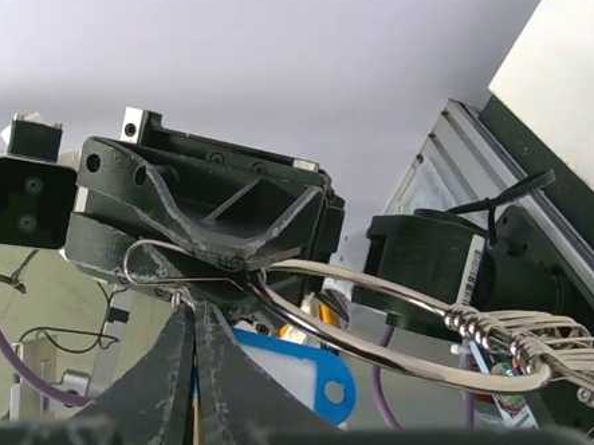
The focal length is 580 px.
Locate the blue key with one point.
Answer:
(297, 379)

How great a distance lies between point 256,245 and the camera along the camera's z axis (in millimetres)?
155

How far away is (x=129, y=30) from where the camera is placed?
0.612 meters

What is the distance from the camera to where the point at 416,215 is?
0.416 meters

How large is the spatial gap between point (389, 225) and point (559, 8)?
0.283 m

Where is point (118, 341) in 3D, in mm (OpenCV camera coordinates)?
(-236, 157, 735)

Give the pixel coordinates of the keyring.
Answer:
[467, 322]

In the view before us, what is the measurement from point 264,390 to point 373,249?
34.1cm

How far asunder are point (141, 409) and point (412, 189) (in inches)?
26.08

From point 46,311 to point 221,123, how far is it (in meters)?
2.529

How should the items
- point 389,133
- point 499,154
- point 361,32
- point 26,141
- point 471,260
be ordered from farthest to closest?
point 389,133 → point 361,32 → point 499,154 → point 471,260 → point 26,141

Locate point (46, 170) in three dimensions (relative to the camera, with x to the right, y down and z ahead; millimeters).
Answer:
(-118, -25, 258)

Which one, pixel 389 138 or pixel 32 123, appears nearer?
pixel 32 123

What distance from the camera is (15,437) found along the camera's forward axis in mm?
31

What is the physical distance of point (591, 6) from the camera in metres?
0.512

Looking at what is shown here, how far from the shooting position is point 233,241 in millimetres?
155

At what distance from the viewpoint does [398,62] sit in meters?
0.667

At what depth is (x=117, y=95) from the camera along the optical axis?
65.0 cm

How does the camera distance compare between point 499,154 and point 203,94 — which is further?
point 203,94
